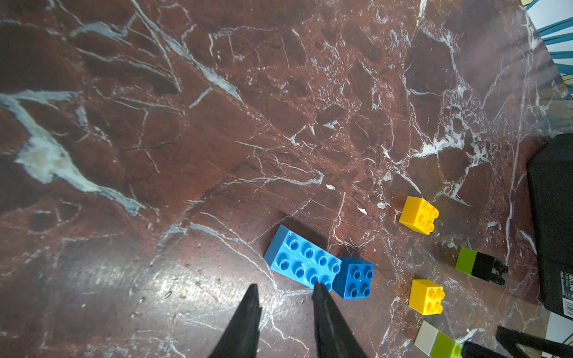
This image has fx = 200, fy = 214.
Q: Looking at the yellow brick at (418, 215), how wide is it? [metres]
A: roughly 0.04 m
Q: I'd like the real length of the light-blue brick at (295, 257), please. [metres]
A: roughly 0.07 m
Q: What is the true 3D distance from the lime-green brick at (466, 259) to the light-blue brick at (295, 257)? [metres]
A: roughly 0.29 m
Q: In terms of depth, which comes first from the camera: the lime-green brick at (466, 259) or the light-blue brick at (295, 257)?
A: the light-blue brick
